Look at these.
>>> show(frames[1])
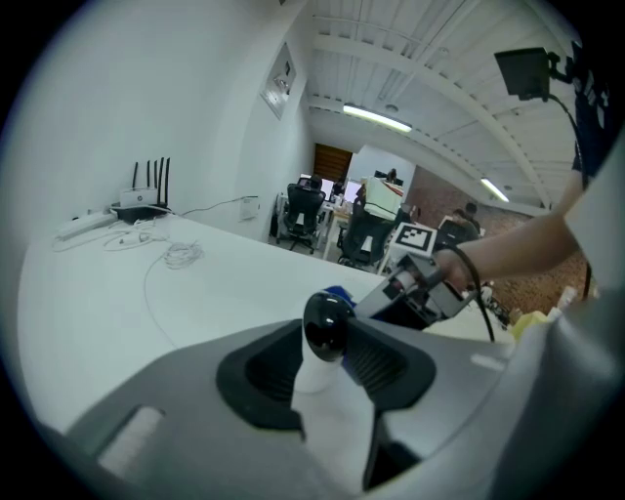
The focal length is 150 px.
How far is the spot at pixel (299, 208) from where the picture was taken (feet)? The z-distance from the camera to the spot at pixel (299, 208) is 6.2 ft.
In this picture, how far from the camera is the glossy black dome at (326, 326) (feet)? The distance from the camera to the glossy black dome at (326, 326) comes out to 0.4 ft.
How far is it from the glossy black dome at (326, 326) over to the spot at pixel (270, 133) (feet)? A string stretched from the glossy black dome at (326, 326) to the spot at pixel (270, 133) would measure 5.0 ft.
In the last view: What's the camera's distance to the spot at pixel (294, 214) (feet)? The spot at pixel (294, 214) is at a depth of 6.4 ft.
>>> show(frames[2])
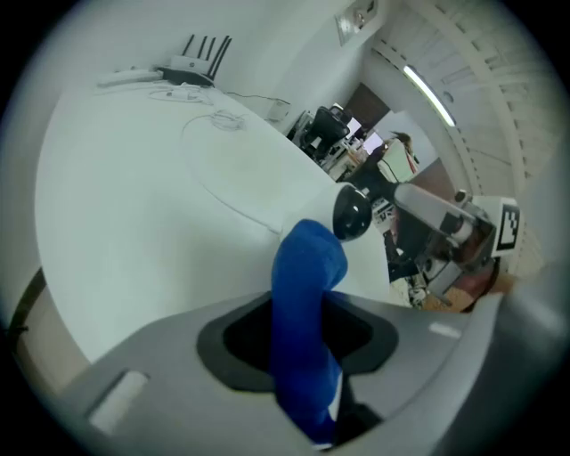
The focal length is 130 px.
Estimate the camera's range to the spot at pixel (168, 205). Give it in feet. The estimated depth of the spot at pixel (168, 205) from the camera is 0.4 ft.
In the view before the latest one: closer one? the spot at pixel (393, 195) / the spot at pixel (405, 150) When the spot at pixel (393, 195) and the spot at pixel (405, 150) are compared by distance to the camera, the closer is the spot at pixel (393, 195).
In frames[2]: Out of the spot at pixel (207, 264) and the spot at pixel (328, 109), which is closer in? Between the spot at pixel (207, 264) and the spot at pixel (328, 109), the one closer to the camera is the spot at pixel (207, 264).
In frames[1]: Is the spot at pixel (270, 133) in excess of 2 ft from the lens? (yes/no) yes
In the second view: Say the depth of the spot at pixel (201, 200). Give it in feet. The estimated depth of the spot at pixel (201, 200) from the camera is 0.5 ft.
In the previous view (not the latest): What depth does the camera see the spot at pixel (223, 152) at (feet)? The spot at pixel (223, 152) sits 2.6 ft from the camera.
